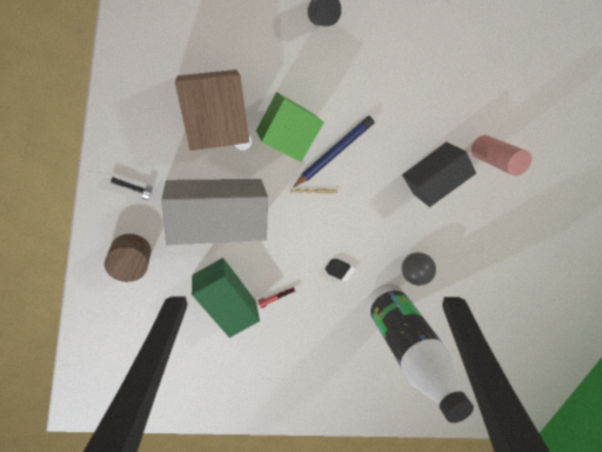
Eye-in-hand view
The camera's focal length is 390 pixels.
(1) So how far is the marker @ (335, 150) from the block @ (213, 108) (inches)? Roughly is fine.
Solution: Roughly 5 inches in a straight line.
(2) Give me the range from the camera to the block @ (213, 108). In inches, please. Roughly is fine.
Solution: Around 13 inches.
(3) Can you see whether the marker @ (335, 150) or the cylinder @ (325, 12) is farther from the camera?
Solution: It's the marker.
(4) Is point (430, 21) nearer the camera than point (570, 166), or is it the reverse?
Solution: Point (430, 21) is nearer the lens.
(5) Determine whether the bolt @ (134, 187) is positioned farther from the camera than point (191, 252). Reply YES or NO.
Solution: NO
(6) For this image, is point (398, 278) less than 28 inches away from the camera? Reply YES or NO.
Solution: YES
(7) Is point (486, 94) less than 40 inches away from where the picture was taken? Reply YES or NO.
Solution: YES
(8) the depth at point (559, 186) (inches)? Roughly is fine.
Solution: About 20 inches from the camera.
